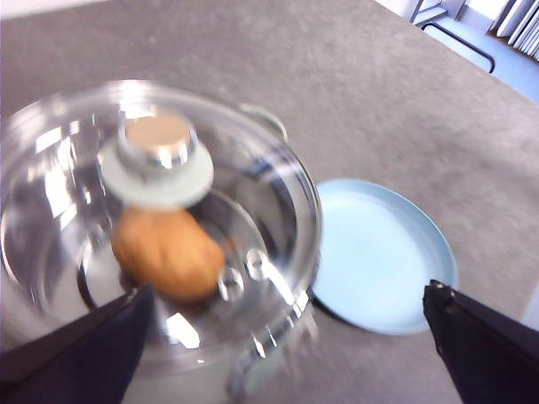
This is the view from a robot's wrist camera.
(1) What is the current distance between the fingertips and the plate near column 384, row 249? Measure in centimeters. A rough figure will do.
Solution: Around 37 cm.
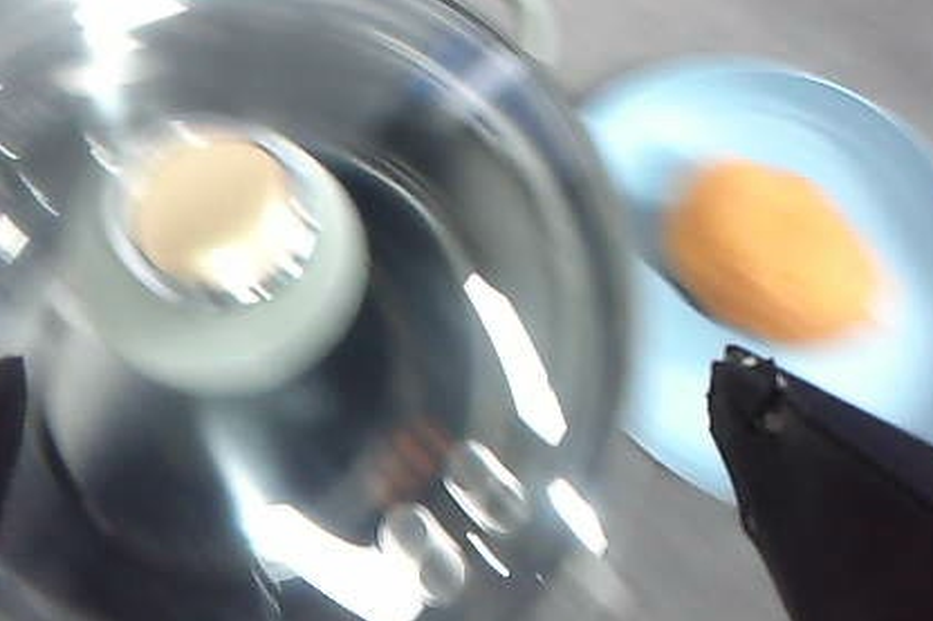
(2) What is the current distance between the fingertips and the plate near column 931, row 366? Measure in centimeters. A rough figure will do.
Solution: Around 39 cm.
